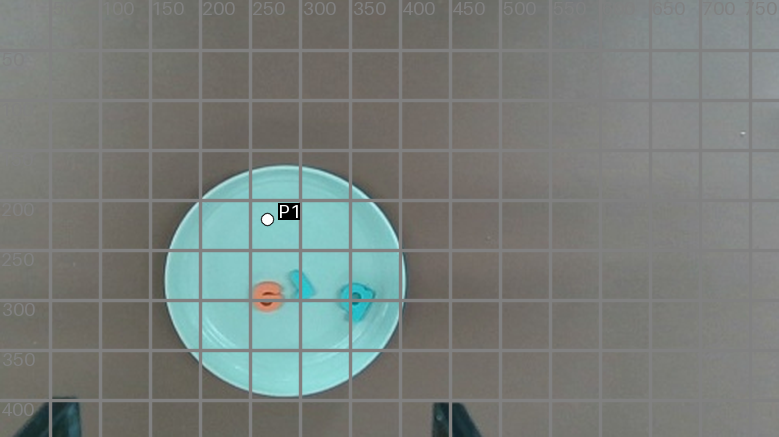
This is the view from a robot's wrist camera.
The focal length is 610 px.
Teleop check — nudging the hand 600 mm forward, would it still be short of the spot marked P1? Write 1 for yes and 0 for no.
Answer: 0
